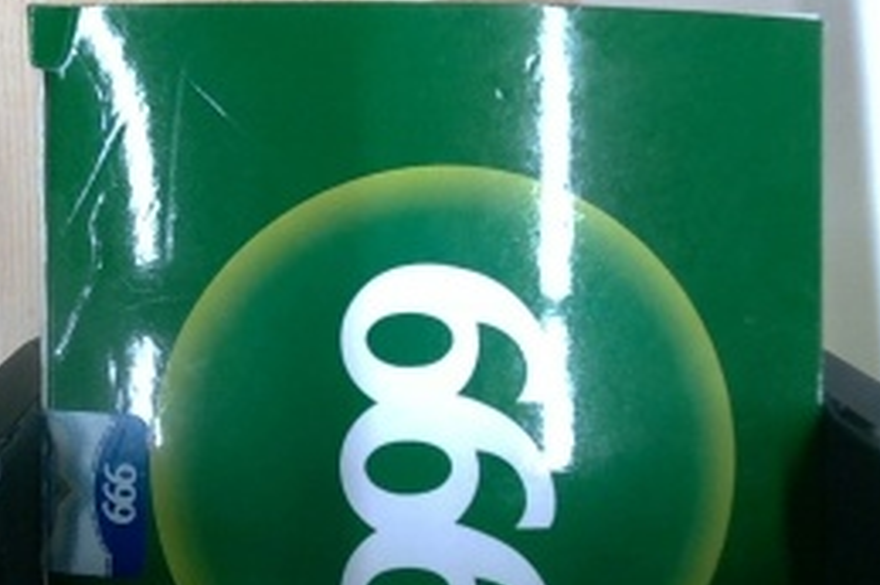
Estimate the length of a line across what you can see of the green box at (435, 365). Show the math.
Actual size ≈ 7.7 cm
Edge pixels: (49, 365), (817, 365)
Size in the image = 817 - 49 = 768 px
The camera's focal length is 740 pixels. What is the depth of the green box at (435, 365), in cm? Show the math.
Distance = focal length * actual size / size in the image = 740 * 7.7 / 768 = 7.4 cm
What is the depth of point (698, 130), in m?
0.073
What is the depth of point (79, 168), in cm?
7.3
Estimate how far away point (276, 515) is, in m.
0.074
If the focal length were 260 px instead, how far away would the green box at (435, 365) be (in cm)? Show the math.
Distance = focal length * actual size / size in the image = 260 * 7.7 / 768 = 2.6 cm
